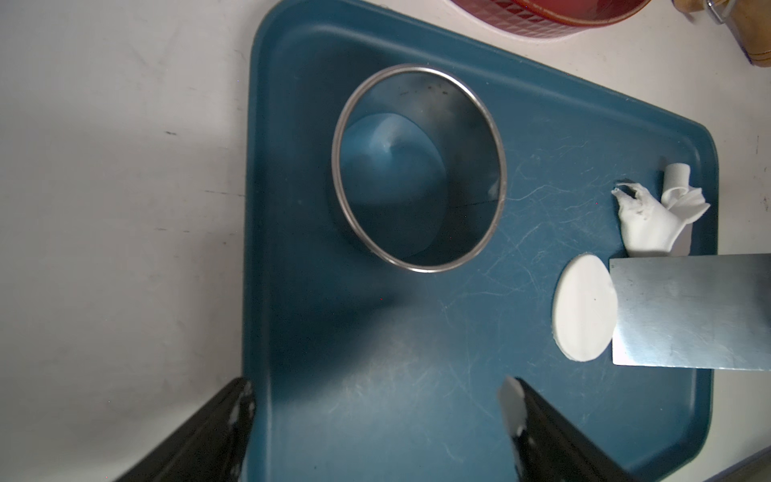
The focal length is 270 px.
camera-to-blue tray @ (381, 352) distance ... 0.132 meters
